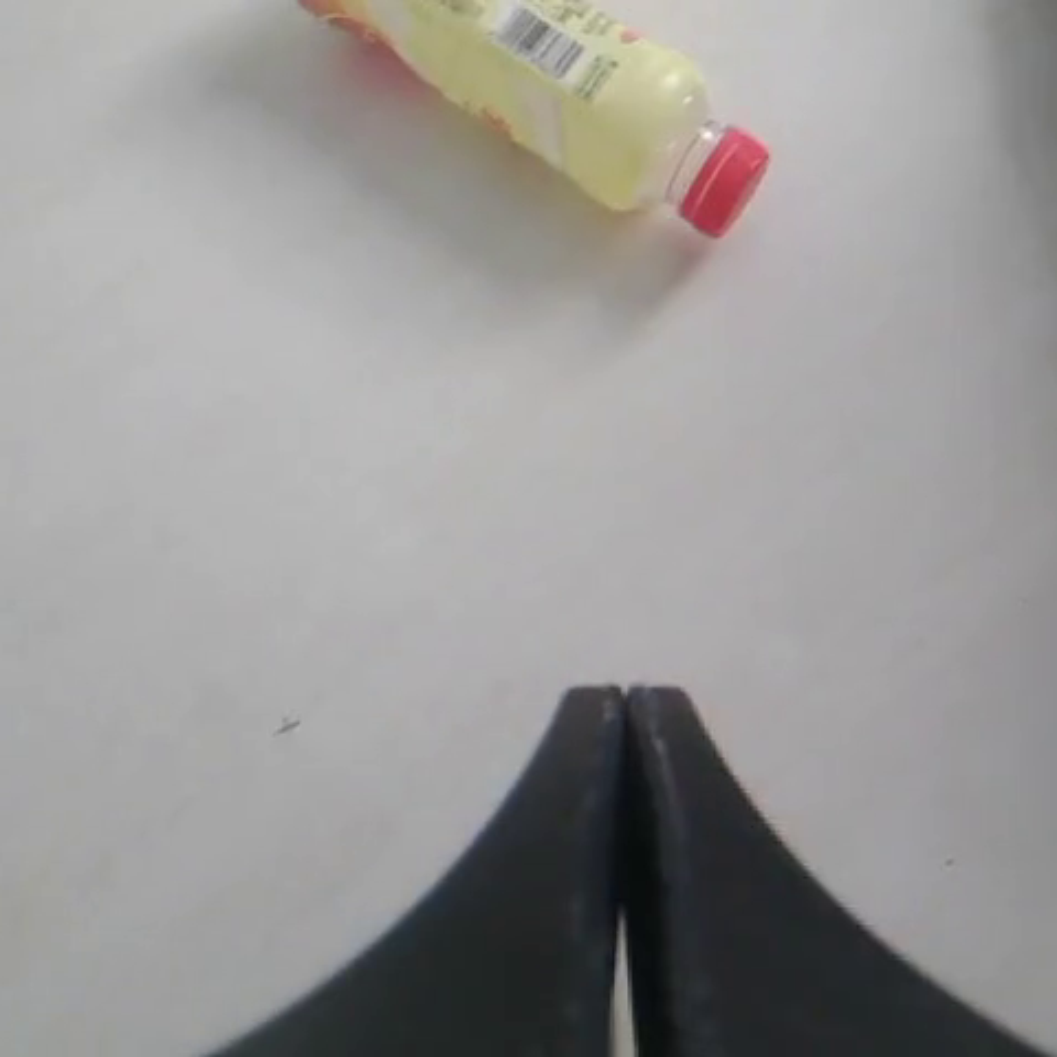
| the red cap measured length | 3.8 centimetres |
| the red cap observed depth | 40.6 centimetres |
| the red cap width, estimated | 2.1 centimetres |
